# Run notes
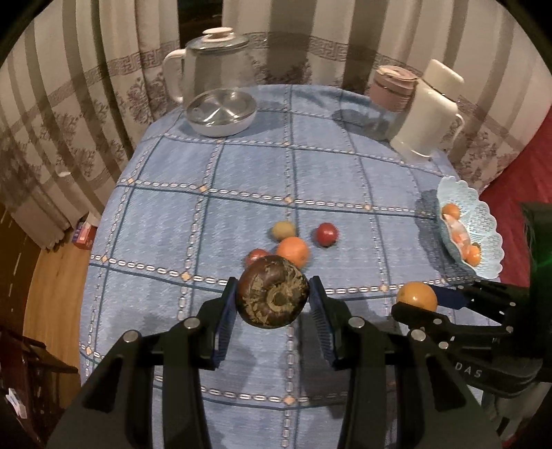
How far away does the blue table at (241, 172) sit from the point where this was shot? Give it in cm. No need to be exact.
around 32 cm
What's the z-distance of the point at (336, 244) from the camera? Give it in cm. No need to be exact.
around 28 cm
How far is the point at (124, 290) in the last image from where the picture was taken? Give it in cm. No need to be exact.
around 21 cm
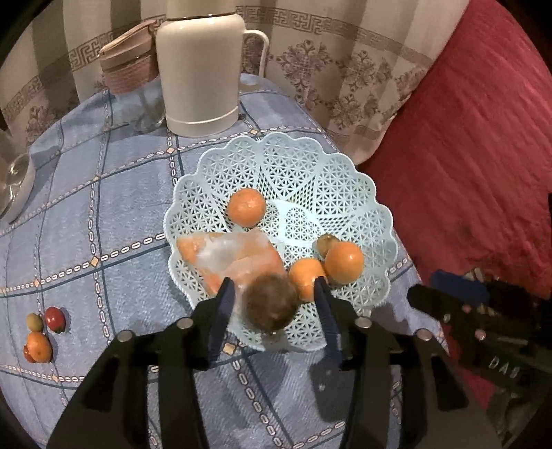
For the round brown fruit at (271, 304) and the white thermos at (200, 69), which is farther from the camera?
the white thermos
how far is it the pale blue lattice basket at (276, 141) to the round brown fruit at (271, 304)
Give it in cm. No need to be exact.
around 17 cm
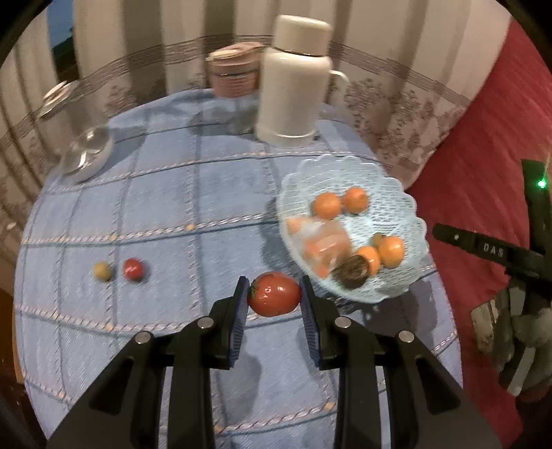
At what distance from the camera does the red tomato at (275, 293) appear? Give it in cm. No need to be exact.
around 11 cm
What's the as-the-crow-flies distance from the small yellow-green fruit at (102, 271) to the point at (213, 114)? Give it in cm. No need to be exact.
around 38 cm
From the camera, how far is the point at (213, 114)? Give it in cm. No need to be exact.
around 41 cm
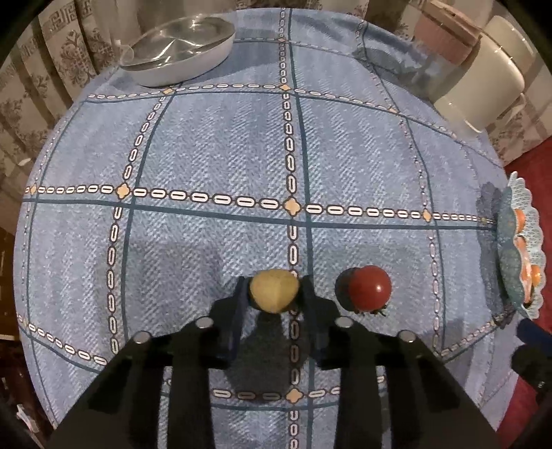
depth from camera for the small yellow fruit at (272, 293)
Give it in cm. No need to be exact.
around 11 cm
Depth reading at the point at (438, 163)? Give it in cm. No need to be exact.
around 18 cm
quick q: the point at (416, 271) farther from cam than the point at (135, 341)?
yep
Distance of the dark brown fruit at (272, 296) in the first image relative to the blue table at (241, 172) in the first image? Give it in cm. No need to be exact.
around 25 cm
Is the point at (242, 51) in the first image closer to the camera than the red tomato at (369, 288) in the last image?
nope
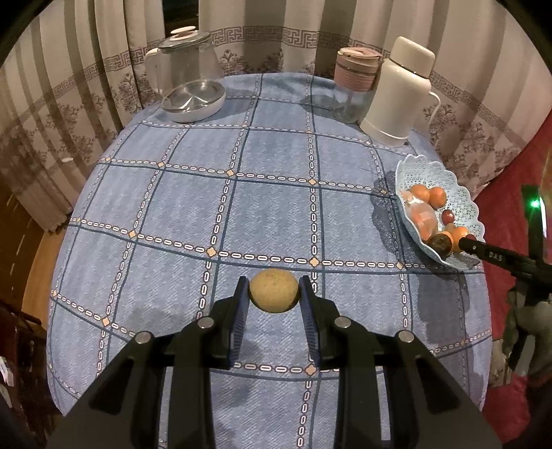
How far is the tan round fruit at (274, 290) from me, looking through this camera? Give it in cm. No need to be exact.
around 11 cm
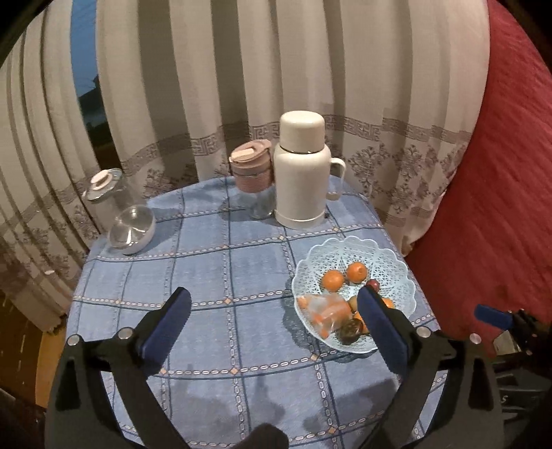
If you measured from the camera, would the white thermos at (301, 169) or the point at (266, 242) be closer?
the white thermos at (301, 169)
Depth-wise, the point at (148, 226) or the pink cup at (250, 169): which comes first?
the pink cup at (250, 169)
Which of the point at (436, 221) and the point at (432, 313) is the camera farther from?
the point at (436, 221)
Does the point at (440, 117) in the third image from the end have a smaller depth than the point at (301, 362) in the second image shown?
nope
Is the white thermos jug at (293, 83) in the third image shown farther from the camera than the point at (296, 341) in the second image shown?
yep
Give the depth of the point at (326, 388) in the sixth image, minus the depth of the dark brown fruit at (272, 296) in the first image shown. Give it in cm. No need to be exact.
14 cm
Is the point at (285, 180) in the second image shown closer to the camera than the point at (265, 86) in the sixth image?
yep
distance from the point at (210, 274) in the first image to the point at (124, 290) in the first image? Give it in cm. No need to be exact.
around 12 cm
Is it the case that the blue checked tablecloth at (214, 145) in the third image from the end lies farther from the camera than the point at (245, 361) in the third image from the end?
yep
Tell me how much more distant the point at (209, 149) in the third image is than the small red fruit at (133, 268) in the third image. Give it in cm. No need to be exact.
around 14 cm
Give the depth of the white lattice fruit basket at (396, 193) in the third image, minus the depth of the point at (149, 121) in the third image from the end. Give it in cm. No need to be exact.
14 cm
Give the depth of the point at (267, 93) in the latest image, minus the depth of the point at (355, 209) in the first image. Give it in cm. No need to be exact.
14 cm
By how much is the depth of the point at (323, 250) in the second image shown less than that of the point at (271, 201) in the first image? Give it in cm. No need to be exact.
10 cm
